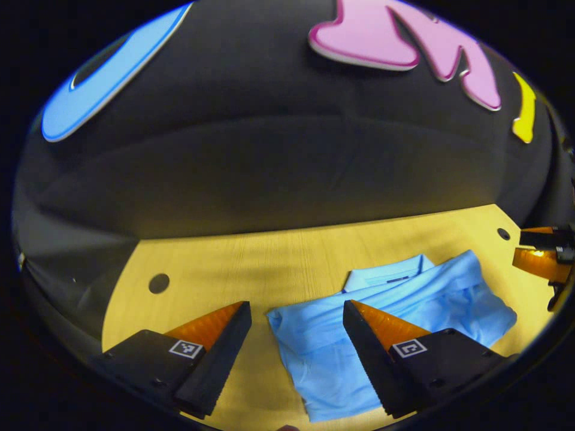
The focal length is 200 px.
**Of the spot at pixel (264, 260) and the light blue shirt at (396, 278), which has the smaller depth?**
light blue shirt at (396, 278)

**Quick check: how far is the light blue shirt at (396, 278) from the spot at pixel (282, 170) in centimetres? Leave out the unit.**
26.3

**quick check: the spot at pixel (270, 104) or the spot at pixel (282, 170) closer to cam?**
spot at pixel (270, 104)

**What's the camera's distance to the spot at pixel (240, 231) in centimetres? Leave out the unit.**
35.1

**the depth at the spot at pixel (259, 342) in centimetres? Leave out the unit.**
21.1

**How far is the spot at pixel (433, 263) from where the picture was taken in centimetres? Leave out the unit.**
27.6

